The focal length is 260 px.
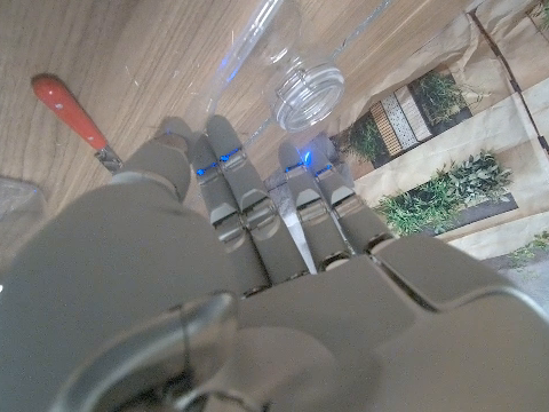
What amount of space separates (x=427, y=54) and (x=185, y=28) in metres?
0.526

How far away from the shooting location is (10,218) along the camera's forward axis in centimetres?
26.0

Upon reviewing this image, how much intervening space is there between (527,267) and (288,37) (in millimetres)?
586

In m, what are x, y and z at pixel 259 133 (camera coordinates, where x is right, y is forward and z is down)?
(-0.026, 0.465, -0.120)

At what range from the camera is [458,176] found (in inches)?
20.44

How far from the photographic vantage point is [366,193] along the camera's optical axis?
0.613 meters

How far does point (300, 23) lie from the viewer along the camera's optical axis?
278 millimetres

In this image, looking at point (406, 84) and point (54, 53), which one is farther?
point (406, 84)

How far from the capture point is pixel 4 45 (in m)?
0.164

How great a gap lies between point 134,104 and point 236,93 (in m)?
0.119

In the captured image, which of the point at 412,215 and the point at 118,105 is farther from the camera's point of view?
the point at 412,215

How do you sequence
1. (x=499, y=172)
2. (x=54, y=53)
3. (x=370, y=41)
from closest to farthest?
(x=54, y=53), (x=370, y=41), (x=499, y=172)

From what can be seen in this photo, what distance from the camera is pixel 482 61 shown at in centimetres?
46.8

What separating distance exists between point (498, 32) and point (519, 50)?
0.166ft

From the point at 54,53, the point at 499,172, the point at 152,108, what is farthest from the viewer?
the point at 499,172

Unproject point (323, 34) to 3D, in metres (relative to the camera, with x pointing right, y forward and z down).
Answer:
(0.061, 0.317, -0.194)

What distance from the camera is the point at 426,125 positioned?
1.746 feet

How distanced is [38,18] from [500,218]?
0.690 metres

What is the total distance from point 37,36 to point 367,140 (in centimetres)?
56.8

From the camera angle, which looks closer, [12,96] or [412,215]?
[12,96]

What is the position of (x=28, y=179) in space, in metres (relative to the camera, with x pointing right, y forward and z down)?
(-0.242, 0.269, -0.024)

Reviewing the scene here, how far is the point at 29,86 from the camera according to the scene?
0.192 metres

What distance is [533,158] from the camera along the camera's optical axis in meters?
0.442
